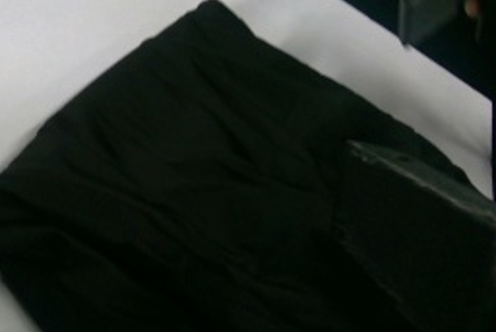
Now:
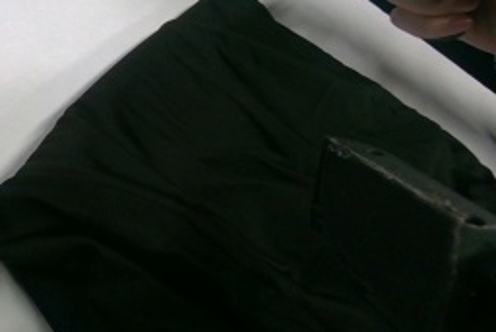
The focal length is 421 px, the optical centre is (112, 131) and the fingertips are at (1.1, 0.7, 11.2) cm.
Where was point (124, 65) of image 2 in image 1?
[103, 80]
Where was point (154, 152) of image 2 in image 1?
[128, 158]
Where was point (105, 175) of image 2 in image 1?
[80, 179]
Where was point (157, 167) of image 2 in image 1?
[131, 172]
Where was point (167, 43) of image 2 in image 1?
[145, 59]
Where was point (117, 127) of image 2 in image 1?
[91, 135]
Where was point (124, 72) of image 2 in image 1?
[105, 86]
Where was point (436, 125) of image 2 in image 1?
[410, 128]
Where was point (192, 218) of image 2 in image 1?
[152, 214]
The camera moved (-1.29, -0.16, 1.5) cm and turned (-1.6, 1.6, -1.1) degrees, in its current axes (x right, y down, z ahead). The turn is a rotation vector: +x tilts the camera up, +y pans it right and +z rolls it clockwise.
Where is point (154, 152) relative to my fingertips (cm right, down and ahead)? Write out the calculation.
In image 1: (128, 158)
Lens distortion: small
Corrected for the turn = (128, 158) rotated by (1.6, -1.6, 1.1) degrees = (116, 146)
Shift in x = 116 - 154 = -38 px
Pixels from centre = 116 - 112 = 4 px
Depth = (focal length × move right - pixels from centre × move ahead) / shift = (421 × (-1.29) - 4 × 1.5) / (-38) = (-543.09 - 6) / (-38) = -549.09 / (-38) = 14.4 cm
Right of the camera = (x - centre x) × depth / focal length = (154 - 112) × 14.4 / 421 = 1.4 cm
Down from the camera = (y - centre y) × depth / focal length = (152 - 131) × 14.4 / 421 = 0.7 cm
Offset = (right, down, depth) - fingertips = (1.4, 0.7, 14.4) - (1.1, 0.7, 11.2) = (0.3, 0.0, 3.2) cm
Would the fingertips close on that exact spot? no
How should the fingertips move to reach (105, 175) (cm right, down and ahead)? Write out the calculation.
In image 1: (80, 179)
Lens distortion: small
Corrected for the turn = (80, 179) rotated by (1.6, -1.6, 1.1) degrees = (67, 166)
Shift in x = 67 - 105 = -38 px
Pixels from centre = 67 - 112 = -45 px
Depth = (focal length × move right - pixels from centre × move ahead) / shift = (421 × (-1.29) - (-45) × 1.5) / (-38) = (-543.09 - (-67.5)) / (-38) = -475.59 / (-38) = 12.5 cm
Right of the camera = (x - centre x) × depth / focal length = (105 - 112) × 12.5 / 421 = -0.2 cm
Down from the camera = (y - centre y) × depth / focal length = (175 - 131) × 12.5 / 421 = 1.3 cm
Offset = (right, down, depth) - fingertips = (-0.2, 1.3, 12.5) - (1.1, 0.7, 11.2) = (-1.3, 0.6, 1.3) cm
Would the fingertips close on that exact spot? maybe
